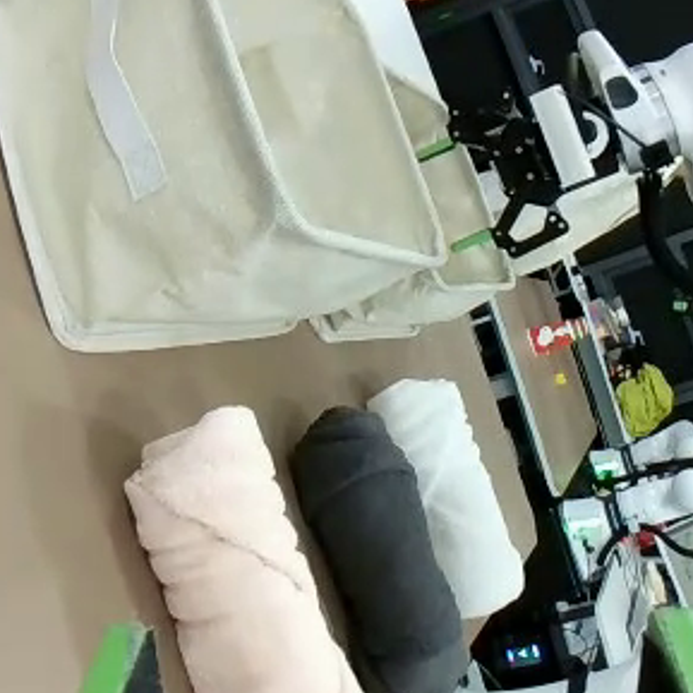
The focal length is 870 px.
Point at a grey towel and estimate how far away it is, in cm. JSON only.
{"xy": [356, 480], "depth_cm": 55.2}
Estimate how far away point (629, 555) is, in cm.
257.6
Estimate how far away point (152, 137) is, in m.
0.37
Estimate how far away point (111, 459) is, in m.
0.41
